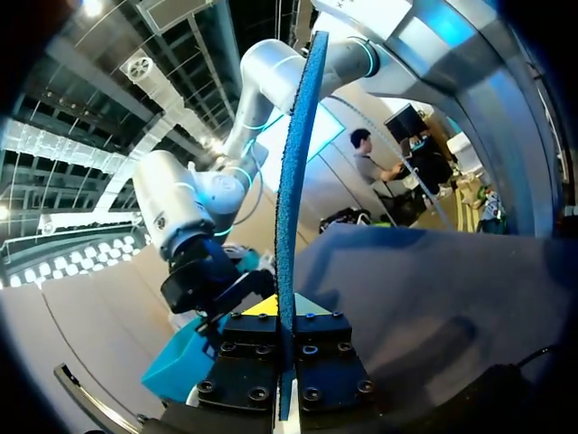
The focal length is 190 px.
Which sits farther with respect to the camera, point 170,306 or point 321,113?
point 321,113

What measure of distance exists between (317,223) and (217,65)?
4.943m

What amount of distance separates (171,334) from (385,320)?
2.461 meters

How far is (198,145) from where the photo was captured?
18.528 ft

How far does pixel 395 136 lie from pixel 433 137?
0.545 metres

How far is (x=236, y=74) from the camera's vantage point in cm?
412.8

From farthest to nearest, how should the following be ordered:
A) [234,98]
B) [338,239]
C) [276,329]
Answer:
[234,98] > [338,239] > [276,329]

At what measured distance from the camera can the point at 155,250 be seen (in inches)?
87.50

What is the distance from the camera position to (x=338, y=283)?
18.90 inches

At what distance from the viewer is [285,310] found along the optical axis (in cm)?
8.1

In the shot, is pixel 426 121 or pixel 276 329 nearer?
pixel 276 329

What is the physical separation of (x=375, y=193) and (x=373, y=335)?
2.135 meters

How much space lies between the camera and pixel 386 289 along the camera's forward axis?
12.50 inches

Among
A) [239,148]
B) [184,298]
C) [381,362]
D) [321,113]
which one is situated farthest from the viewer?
[321,113]

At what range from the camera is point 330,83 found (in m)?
0.309

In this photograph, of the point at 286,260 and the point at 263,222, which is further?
the point at 263,222

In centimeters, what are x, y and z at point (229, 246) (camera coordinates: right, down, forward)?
(-59.5, 25.7, 189.9)

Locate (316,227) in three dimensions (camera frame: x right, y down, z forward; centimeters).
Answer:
(35.2, 7.2, 231.4)

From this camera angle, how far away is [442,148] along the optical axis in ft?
5.404

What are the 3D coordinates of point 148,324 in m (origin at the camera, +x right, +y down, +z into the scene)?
(-1.594, 1.176, 1.520)

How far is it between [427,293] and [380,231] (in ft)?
1.070

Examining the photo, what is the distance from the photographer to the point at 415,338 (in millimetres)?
180

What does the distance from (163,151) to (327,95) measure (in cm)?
35.3
